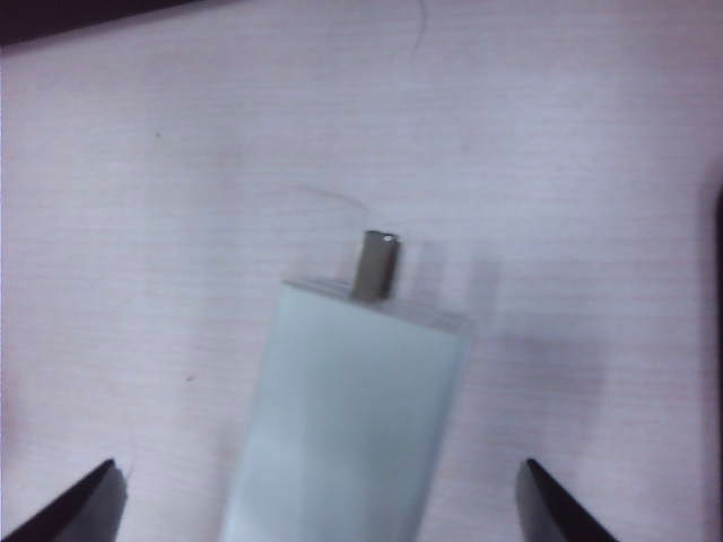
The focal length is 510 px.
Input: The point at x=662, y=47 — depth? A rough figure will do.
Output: Roughly 127 mm
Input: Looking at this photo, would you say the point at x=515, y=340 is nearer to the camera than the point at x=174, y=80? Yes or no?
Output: Yes
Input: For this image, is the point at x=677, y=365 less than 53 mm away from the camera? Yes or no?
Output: No
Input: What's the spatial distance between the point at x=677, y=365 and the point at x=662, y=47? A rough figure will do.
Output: Roughly 78 mm
